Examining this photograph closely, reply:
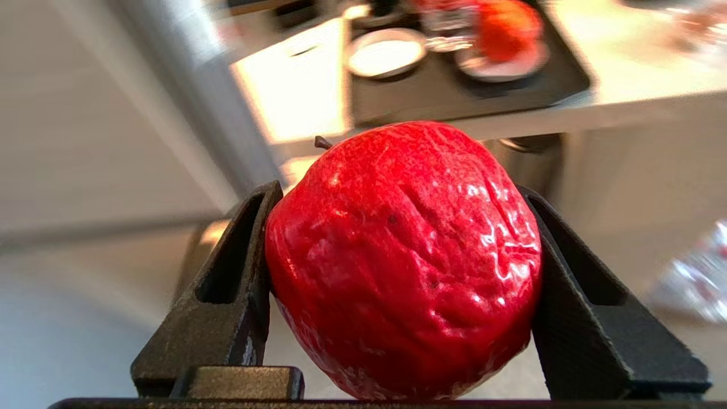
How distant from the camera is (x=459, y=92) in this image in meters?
0.496

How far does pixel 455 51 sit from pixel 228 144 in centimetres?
35.9

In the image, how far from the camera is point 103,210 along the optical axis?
0.452 m

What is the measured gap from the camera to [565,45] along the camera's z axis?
19.56 inches

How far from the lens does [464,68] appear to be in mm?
517

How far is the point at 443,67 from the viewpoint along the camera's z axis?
20.91 inches

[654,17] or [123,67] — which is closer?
[123,67]

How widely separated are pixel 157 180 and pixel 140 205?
0.064 metres

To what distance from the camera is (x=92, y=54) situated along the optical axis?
281 mm

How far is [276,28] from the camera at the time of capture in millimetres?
669

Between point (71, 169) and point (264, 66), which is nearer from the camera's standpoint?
point (71, 169)

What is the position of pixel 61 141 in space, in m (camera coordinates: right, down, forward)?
(-0.293, -0.059, 0.355)

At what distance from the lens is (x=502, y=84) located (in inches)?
19.10

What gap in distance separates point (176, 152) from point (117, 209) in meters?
0.155

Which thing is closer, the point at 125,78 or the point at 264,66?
the point at 125,78

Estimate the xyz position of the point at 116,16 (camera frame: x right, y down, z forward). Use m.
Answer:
(-0.175, -0.132, 0.259)

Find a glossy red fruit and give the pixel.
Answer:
(402,261)

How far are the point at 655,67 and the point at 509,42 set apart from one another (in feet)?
0.611
